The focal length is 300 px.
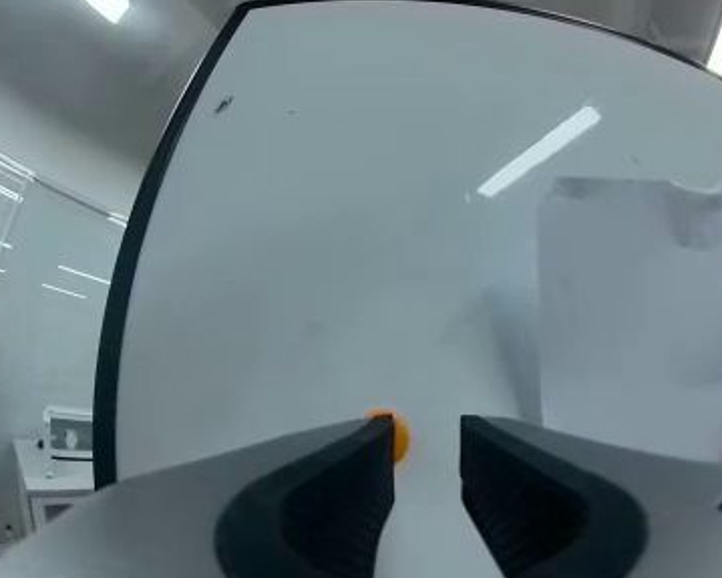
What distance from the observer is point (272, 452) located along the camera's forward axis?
76 mm

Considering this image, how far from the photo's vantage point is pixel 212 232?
21.6 centimetres

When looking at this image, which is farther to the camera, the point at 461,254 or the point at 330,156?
the point at 330,156

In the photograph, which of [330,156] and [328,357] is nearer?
[328,357]

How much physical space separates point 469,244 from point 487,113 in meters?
0.132

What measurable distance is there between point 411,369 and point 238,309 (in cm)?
11.5

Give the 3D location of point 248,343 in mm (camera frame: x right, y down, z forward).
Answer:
(-70, 34, 189)

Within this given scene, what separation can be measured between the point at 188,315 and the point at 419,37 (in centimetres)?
34.1

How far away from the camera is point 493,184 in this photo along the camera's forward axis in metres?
0.200

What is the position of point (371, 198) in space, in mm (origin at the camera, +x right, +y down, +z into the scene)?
(6, -63, 208)

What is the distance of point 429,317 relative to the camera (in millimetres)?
179

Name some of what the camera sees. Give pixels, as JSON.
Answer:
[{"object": "magnet", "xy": [399, 440]}]

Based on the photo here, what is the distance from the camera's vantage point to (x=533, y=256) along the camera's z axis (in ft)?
0.593

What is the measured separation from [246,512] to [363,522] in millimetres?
47

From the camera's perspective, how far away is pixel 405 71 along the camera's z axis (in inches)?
9.68

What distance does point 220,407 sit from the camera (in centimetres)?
18.0

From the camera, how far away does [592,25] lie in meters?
0.268
